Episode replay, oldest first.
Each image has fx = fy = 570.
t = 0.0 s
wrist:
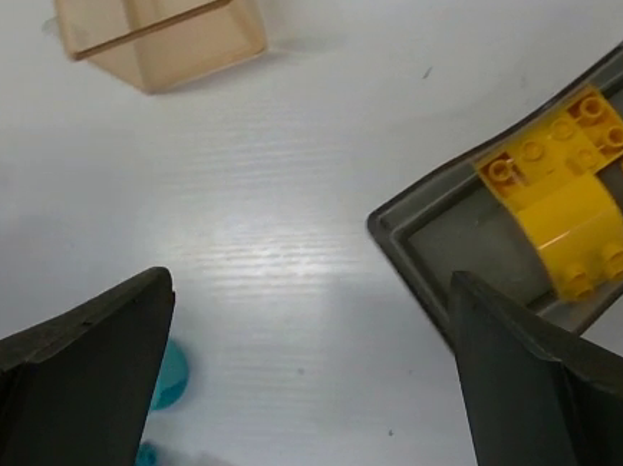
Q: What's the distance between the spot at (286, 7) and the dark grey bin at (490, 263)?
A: 0.168 meters.
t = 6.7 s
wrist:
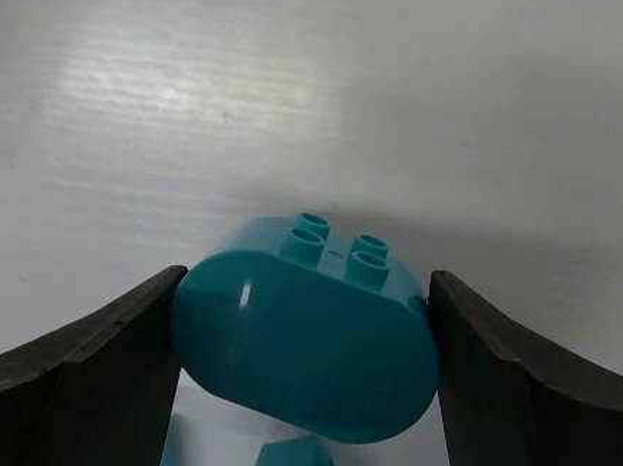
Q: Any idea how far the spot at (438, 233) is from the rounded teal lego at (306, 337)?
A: 0.065 meters.
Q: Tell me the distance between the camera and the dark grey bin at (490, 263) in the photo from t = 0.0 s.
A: 0.266 meters.
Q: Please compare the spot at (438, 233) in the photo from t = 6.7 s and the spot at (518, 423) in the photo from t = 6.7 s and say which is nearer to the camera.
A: The spot at (518, 423) in the photo from t = 6.7 s.
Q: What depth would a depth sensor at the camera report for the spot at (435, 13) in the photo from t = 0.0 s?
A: 0.278 meters.
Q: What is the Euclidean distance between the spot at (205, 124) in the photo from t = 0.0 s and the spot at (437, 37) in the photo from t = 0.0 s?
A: 0.127 meters.
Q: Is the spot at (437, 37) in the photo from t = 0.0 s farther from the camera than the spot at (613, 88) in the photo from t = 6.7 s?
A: Yes.
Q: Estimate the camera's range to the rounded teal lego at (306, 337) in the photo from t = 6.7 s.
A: 0.124 meters.
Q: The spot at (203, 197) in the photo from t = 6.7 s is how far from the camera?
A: 0.177 meters.
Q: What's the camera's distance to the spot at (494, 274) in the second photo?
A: 0.171 meters.
